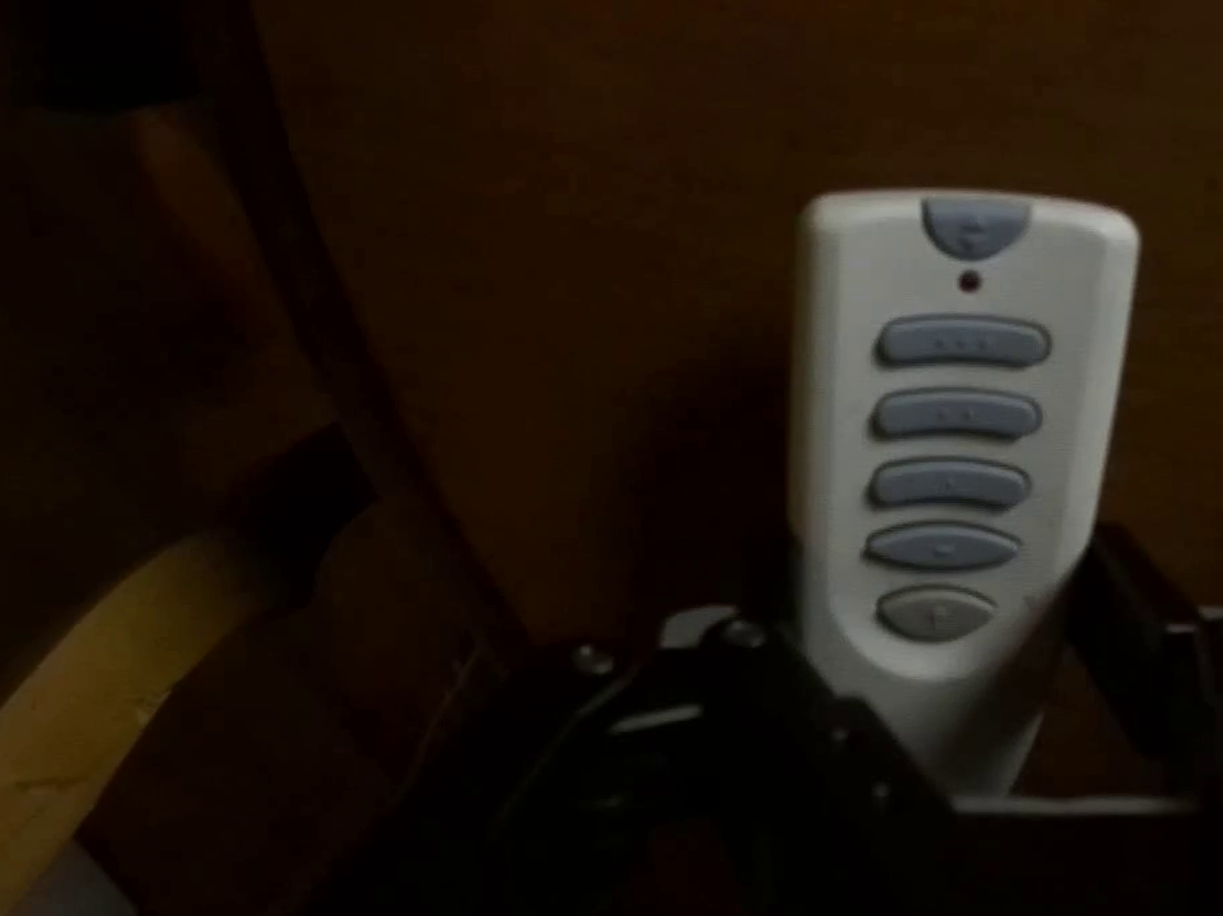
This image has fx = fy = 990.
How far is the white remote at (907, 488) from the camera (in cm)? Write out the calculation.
Physical size ≈ 4.6 cm
Endpoints: (788, 475), (1097, 509)
Size in the image = √((1097 - 788)² + (509 - 475)²) = 311 px
Distance = focal length × physical size / size in the image = 990 × 4.6 / 311 = 14.6 cm
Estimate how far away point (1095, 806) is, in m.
0.098
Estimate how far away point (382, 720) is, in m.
1.191
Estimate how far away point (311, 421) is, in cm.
103.2
